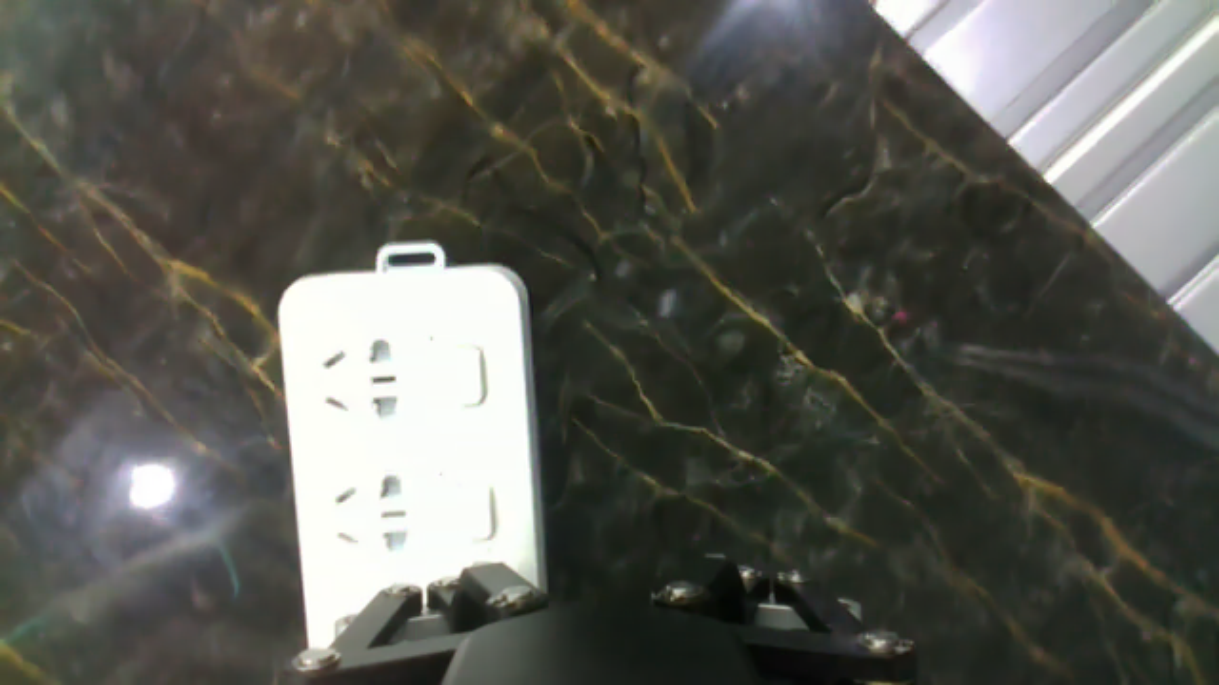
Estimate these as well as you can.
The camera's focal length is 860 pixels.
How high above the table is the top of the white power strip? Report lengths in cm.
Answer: approx. 3.0 cm
